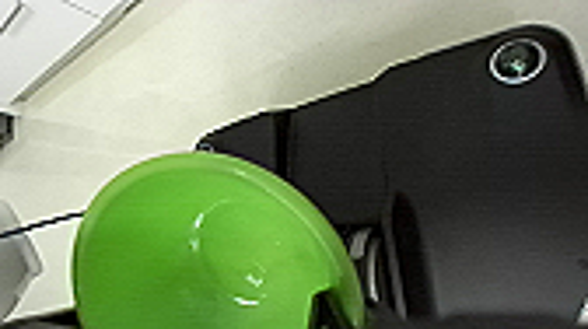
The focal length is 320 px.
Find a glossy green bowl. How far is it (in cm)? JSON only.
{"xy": [211, 246], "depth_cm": 16.2}
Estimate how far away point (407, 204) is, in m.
0.41
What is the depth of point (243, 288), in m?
0.16
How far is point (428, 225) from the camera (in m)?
0.39
